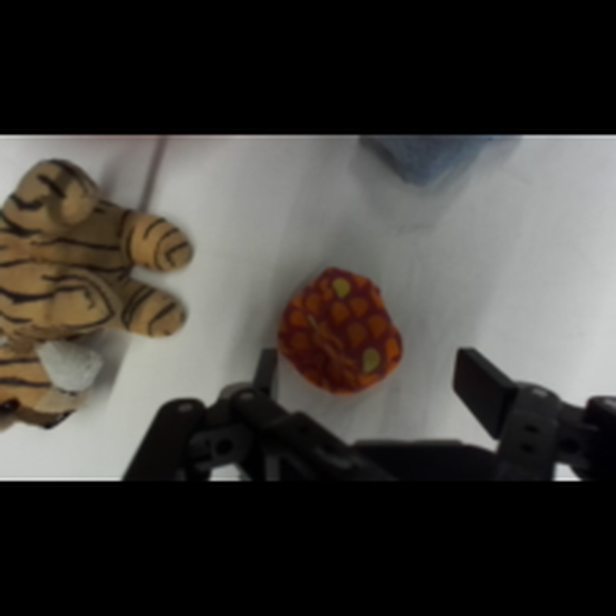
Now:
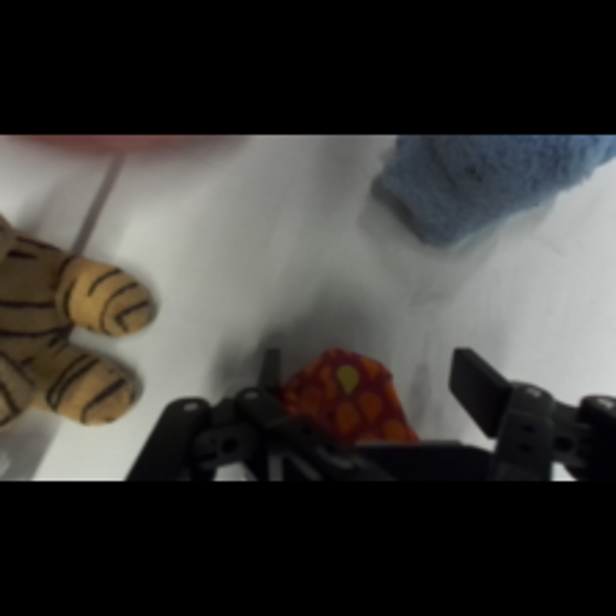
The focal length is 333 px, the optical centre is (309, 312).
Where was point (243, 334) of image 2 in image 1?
[261, 266]
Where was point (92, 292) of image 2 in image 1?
[146, 236]
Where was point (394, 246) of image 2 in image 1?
[381, 186]
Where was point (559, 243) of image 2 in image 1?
[526, 174]
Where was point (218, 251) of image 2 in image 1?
[237, 201]
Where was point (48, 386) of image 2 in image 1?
[122, 308]
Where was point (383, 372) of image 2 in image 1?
[371, 285]
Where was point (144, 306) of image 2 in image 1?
[184, 246]
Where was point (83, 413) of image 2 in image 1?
[149, 327]
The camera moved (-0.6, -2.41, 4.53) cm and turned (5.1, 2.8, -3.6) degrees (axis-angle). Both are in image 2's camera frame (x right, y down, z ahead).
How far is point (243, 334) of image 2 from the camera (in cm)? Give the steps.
Match in image 1: (261, 266)
Lens distortion: small
With the camera's turn undone = (261, 266) rotated by (-5.1, -2.8, 3.6) degrees = (247, 292)
Shift in y = 292 - 334 = -42 px
Pixels from centre = 292 - 312 = -20 px
Depth = (focal length × move down - pixels from centre × move ahead) / shift = (333 × (-2.41) - (-20) × 4.53) / (-42) = (-802.53 - (-90.6)) / (-42) = -711.93 / (-42) = 17.0 cm
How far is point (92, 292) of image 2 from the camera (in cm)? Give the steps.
Match in image 1: (146, 236)
Lens distortion: small
With the camera's turn undone = (146, 236) rotated by (-5.1, -2.8, 3.6) degrees = (133, 255)
Shift in x = 133 - 92 = 41 px
Pixels from centre = 133 - 309 = -176 px
Depth = (focal length × move right - pixels from centre × move ahead) / shift = (333 × (-0.6) - (-176) × 4.53) / 41 = (-199.8 - (-797.28)) / 41 = 597.48 / 41 = 14.6 cm
